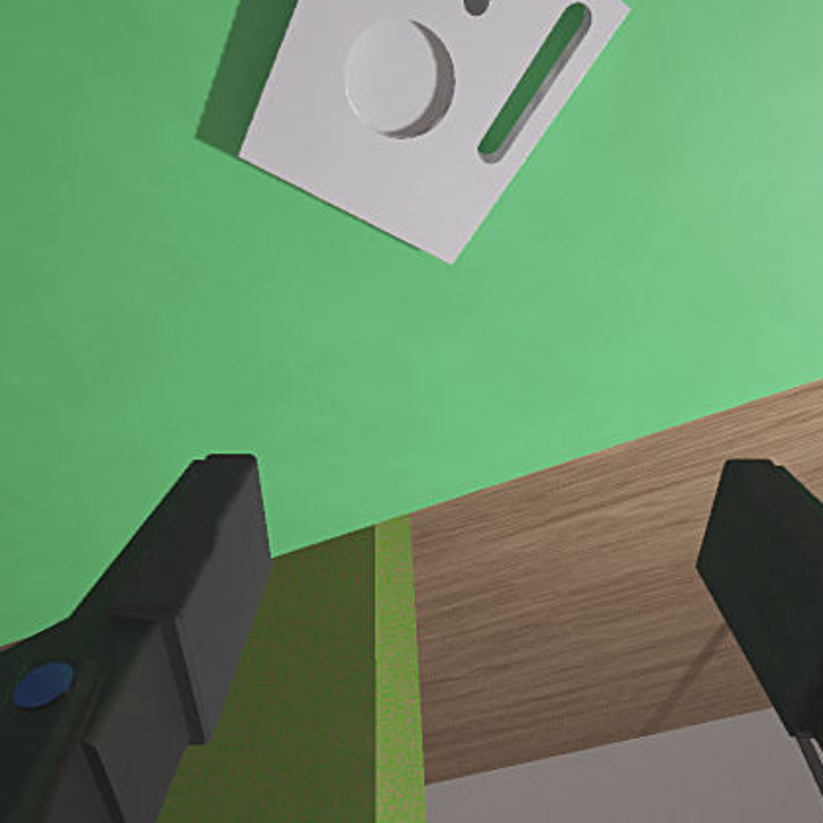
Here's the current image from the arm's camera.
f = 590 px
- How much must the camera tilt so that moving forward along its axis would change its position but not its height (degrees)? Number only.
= 44
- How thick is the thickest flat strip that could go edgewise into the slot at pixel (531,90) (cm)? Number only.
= 1.4
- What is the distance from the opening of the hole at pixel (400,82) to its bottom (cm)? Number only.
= 0.5
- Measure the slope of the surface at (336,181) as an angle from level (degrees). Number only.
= 0
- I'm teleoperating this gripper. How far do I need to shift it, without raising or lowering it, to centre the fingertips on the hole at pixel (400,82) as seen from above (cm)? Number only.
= 0.7
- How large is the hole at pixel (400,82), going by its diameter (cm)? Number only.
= 4.8
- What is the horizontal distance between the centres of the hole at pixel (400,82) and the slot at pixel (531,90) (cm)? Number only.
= 5.8
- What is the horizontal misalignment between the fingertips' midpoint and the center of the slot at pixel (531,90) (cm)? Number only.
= 5.1
